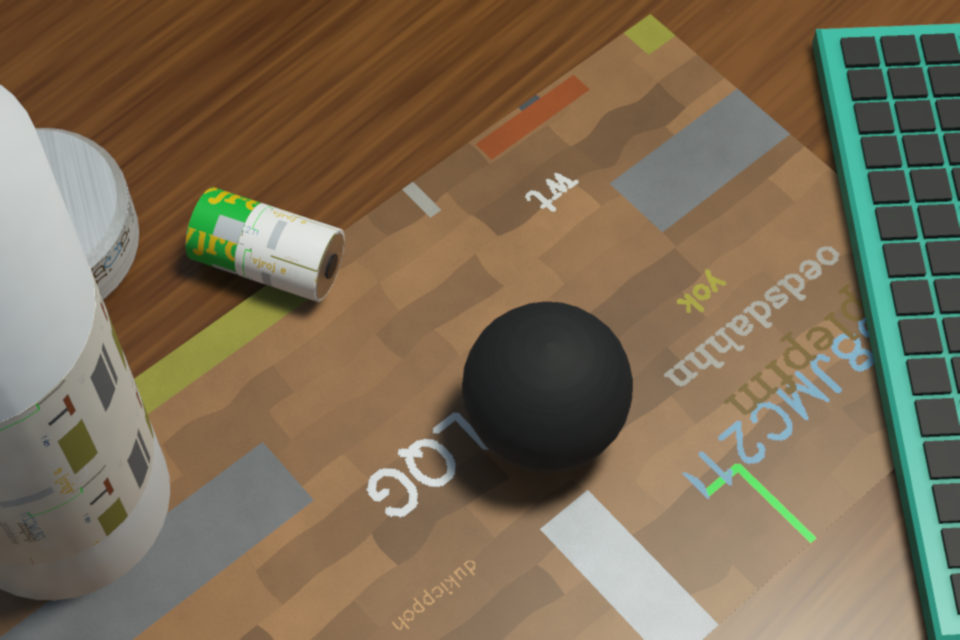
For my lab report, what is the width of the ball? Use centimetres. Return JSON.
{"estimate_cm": 6.7}
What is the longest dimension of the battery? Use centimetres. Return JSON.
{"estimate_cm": 6.7}
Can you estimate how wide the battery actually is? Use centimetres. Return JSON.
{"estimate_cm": 3.2}
